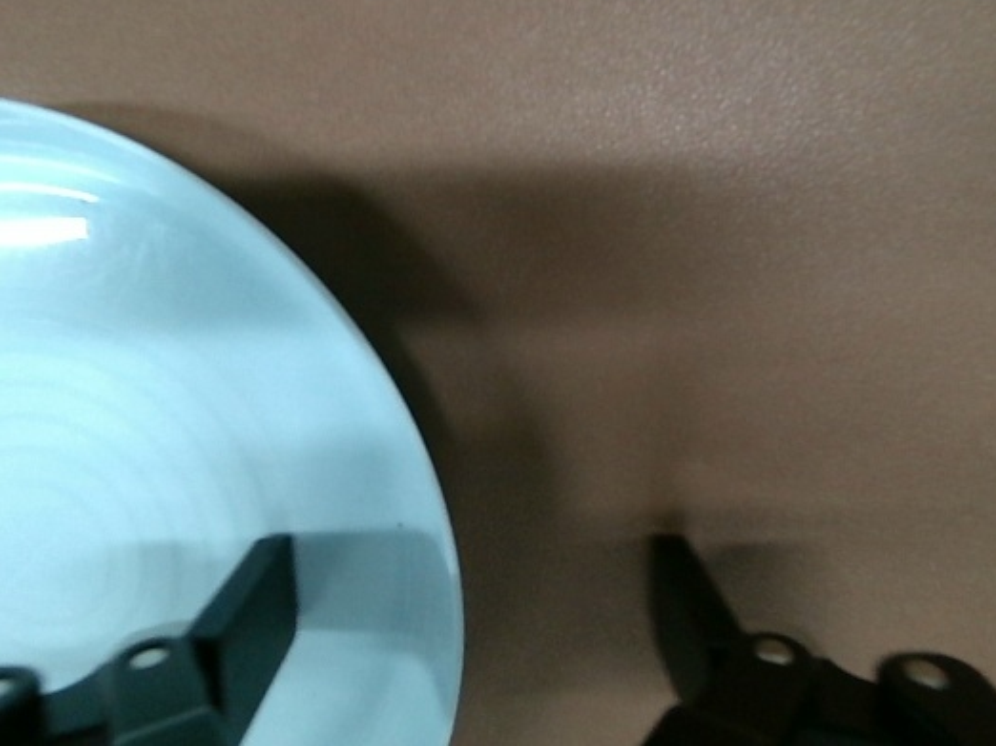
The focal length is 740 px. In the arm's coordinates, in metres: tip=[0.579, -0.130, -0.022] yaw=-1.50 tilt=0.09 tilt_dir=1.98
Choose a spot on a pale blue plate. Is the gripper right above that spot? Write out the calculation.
Pale blue plate: at (142, 393)
Where the gripper would land: (473, 559)
Offset right in the image ≈ -0.063 m
Offset up in the image ≈ 0.042 m
Image right, in the arm's axes = (cos(yaw), sin(yaw)) = (cos(-1.50), sin(-1.50)) = (0.071, -0.997)
Image up, in the arm's axes = (-sin(yaw), cos(yaw)) = (0.997, 0.071)
Move = offset right * image right + offset up * image up = -0.063 * (0.071, -0.997) + 0.042 * (0.997, 0.071) = (0.037, 0.066) m
Target = tip + move = (0.579, -0.130) + (0.037, 0.066) = (0.616, -0.064) m
Distance to move = sqrt(0.037^2 + 0.066^2) = 0.076 m
Lined up (within 0.02 m)? 0.076 >= 0.02, so no
